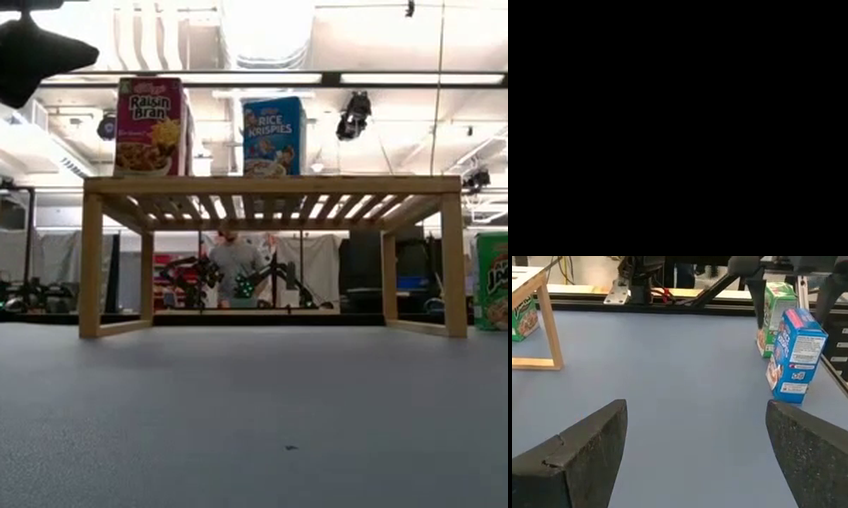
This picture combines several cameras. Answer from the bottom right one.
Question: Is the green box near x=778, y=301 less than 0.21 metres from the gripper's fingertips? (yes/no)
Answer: no

